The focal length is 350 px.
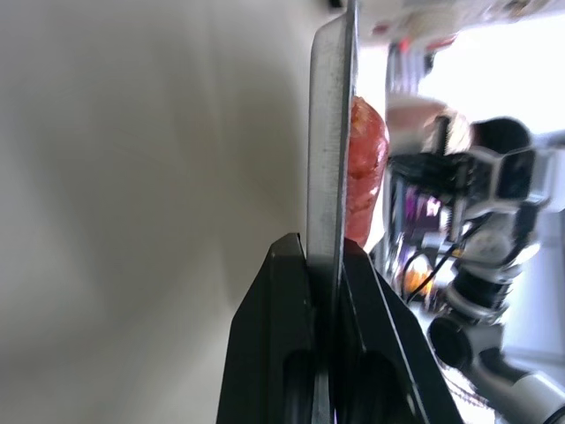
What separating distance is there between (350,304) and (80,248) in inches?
2.47

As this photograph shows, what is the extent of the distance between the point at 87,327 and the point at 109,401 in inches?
0.88

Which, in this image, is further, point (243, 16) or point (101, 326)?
point (243, 16)

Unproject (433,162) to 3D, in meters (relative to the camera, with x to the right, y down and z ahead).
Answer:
(0.135, -0.045, 0.310)

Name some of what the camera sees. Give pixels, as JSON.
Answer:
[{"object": "sausage", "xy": [365, 168]}]

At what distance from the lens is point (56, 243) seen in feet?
0.249

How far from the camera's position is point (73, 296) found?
0.080 meters

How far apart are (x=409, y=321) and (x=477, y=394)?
41.3cm

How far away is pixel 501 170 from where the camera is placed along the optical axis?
11.15 inches

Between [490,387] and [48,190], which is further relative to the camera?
[490,387]

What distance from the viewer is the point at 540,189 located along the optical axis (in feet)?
0.887

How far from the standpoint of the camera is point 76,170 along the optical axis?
0.079 m

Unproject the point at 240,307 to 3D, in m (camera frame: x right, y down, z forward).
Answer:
(-0.008, 0.018, 0.066)

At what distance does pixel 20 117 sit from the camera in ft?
0.223

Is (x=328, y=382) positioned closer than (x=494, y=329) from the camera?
Yes

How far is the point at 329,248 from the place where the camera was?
6.7 cm

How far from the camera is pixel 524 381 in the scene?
36.1cm
